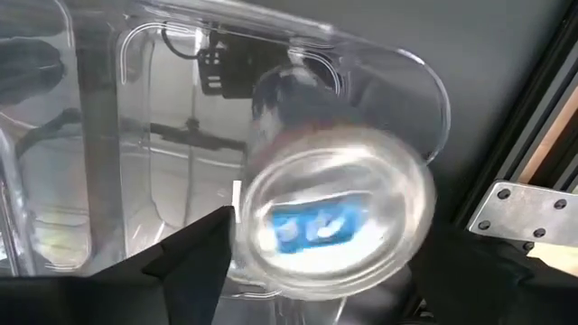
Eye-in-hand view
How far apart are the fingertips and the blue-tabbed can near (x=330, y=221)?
19 millimetres
